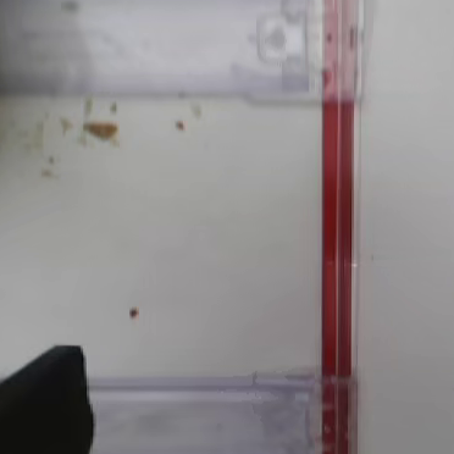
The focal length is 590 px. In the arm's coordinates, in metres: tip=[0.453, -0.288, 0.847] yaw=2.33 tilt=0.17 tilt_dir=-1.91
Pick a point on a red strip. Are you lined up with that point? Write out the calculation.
Red strip: at (338, 198)
Spot straight below the gripper: (315, 270)
Gap right in the image: about 0.007 m
Gap up in the image: about 0.025 m
Image right, in the arm's axes = (cos(yaw), sin(yaw)) = (cos(2.33), sin(2.33)) = (-0.688, 0.725)
Image up, in the arm's axes = (-sin(yaw), cos(yaw)) = (-0.725, -0.688)
Move = gap right * image right + gap up * image up = 0.007 * (-0.688, 0.725) + 0.025 * (-0.725, -0.688) = (-0.023, -0.012) m
Target = tip + move = (0.453, -0.288) + (-0.023, -0.012) = (0.430, -0.300) m
Length of the move = sqrt((-0.023)^2 + (-0.012)^2) = 0.026 m
Lined up (within 0.02 m)? 0.026 >= 0.02, so no
